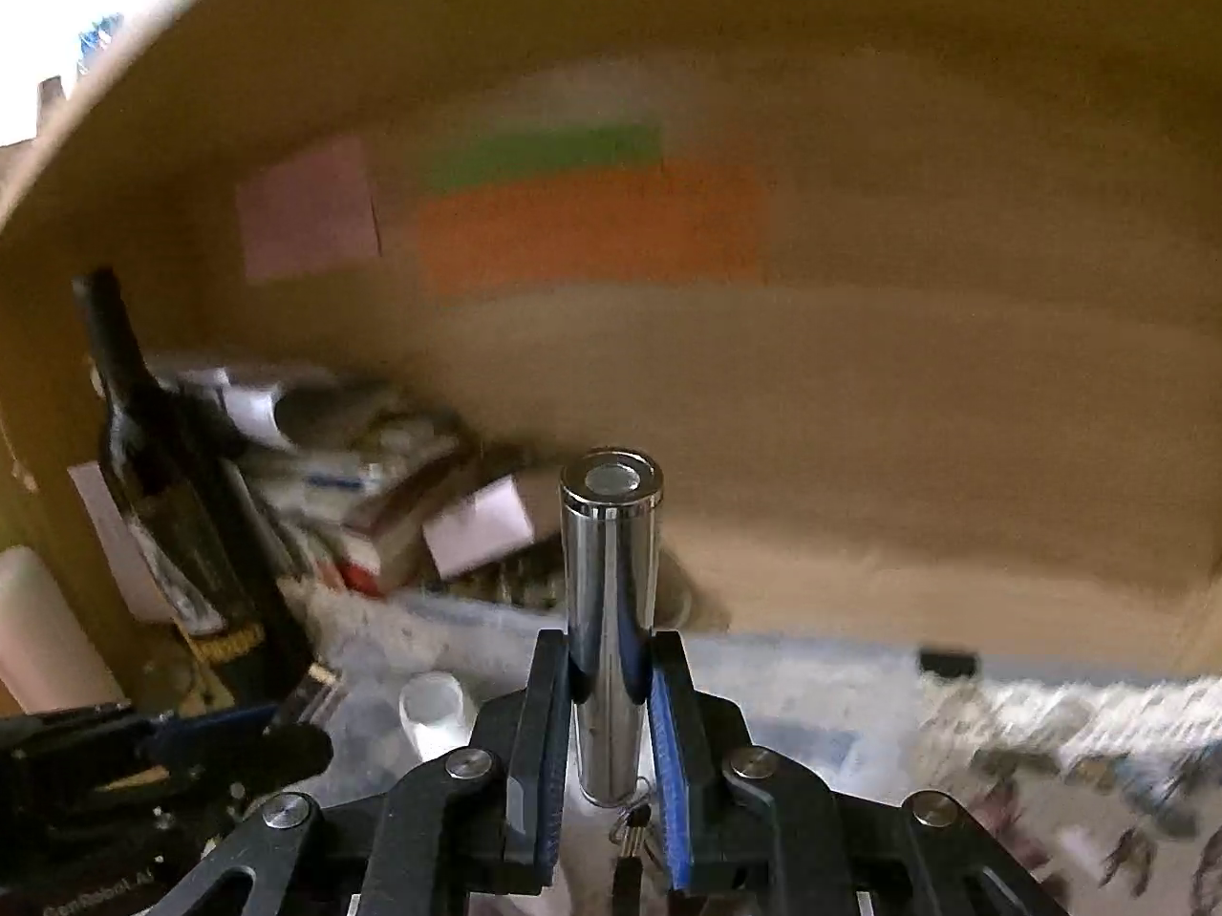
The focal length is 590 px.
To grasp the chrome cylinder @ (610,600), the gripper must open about 1.5 cm.
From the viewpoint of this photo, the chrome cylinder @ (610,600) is 10.0 cm away.
